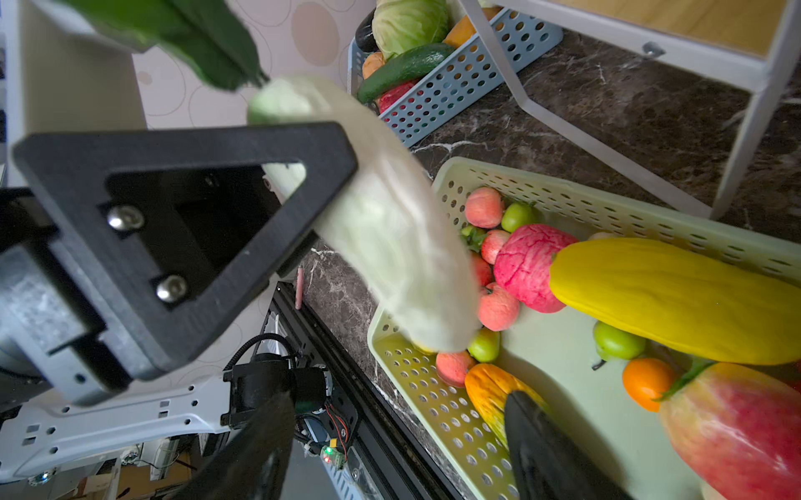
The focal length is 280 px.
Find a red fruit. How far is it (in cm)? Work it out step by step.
Pixel: (496, 235)
Endpoints: (484, 259), (501, 230)
Size in pixels = √((501 − 484)² + (259 − 230)²) = 34 px
True size ≈ 3.2 cm
Distance from the camera = focal length × true size / size in pixels = 280 × 3.2 / 34 = 26.4 cm
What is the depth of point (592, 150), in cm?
26.4
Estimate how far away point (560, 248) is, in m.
0.209
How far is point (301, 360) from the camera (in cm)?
50.7
